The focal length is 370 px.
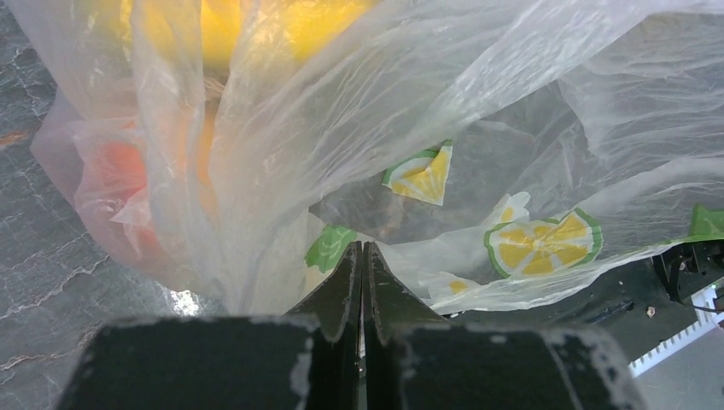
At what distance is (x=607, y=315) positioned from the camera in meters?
0.33

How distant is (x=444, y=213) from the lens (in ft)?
0.88

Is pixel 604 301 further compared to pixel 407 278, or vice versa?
pixel 604 301

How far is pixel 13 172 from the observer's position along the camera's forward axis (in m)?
0.21

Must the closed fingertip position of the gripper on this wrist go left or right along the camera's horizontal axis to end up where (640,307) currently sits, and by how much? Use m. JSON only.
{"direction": "right", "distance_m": 0.258}

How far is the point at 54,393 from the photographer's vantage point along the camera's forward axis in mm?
207

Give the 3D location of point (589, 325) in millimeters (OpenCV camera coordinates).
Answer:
(196, 105, 325)

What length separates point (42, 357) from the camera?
0.678ft

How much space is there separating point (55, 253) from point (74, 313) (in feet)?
0.12

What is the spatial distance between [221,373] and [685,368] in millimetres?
485

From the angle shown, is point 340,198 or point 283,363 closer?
point 283,363

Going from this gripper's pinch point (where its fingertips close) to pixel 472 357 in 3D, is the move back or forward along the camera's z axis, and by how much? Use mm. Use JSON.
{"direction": "back", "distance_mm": 118}

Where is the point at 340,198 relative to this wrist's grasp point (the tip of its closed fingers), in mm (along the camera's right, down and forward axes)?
(-17, -24, 110)

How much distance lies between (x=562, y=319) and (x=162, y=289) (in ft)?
1.02

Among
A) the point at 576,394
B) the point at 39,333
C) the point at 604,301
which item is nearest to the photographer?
the point at 576,394

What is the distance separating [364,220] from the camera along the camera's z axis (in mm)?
261

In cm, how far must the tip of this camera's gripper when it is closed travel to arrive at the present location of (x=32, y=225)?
19.9

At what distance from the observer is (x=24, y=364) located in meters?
0.20

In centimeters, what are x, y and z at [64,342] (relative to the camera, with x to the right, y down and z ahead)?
(-17.4, 7.8, 21.0)

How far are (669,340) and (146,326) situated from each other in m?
0.46

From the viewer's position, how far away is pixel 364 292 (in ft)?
0.33

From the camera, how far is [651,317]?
1.137ft

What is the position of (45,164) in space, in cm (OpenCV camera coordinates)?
(-18.6, -2.4, 21.1)

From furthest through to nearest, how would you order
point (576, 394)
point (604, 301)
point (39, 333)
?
point (604, 301), point (39, 333), point (576, 394)

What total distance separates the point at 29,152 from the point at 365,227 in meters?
0.20

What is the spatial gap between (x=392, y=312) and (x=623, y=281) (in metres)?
0.35

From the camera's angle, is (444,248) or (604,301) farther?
(604,301)
